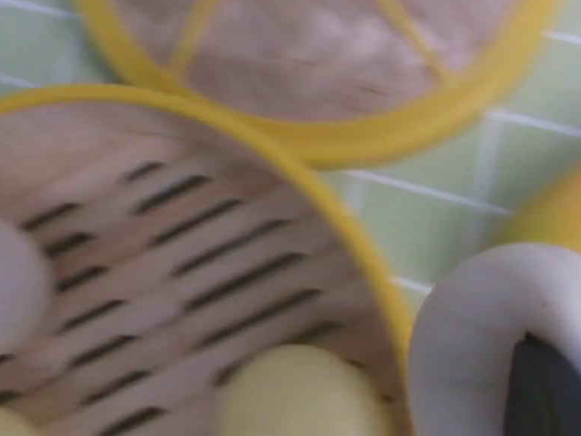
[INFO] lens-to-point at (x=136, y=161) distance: 26.7 cm
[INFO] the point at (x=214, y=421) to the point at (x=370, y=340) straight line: 6.3 cm
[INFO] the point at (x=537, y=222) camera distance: 23.5 cm
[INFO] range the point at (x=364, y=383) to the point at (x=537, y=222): 8.2 cm
